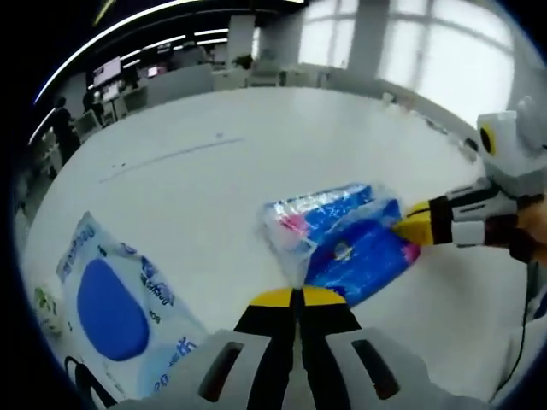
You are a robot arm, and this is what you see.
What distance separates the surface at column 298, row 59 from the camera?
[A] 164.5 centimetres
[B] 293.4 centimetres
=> B
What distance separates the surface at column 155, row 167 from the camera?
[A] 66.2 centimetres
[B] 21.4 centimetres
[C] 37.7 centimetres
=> B
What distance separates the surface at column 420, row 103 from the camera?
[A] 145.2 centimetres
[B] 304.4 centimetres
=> A
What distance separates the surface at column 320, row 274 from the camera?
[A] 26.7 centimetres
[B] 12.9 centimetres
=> B
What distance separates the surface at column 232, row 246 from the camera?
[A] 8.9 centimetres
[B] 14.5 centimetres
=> B
